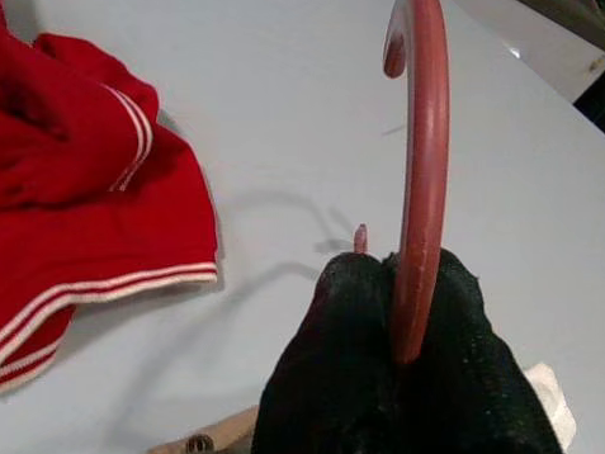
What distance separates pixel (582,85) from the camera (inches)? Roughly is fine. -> It's about 43 inches away.
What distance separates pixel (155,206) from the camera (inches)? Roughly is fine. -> It's about 11 inches away.
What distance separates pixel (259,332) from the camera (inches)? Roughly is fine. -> It's about 10 inches away.
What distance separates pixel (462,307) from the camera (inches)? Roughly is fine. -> It's about 3 inches away.
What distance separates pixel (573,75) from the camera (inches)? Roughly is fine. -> It's about 43 inches away.
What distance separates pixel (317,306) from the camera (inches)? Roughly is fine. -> It's about 3 inches away.
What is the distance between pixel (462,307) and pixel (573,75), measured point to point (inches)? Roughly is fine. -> Around 49 inches, point to point.
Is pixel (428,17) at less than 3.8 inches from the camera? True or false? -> True.
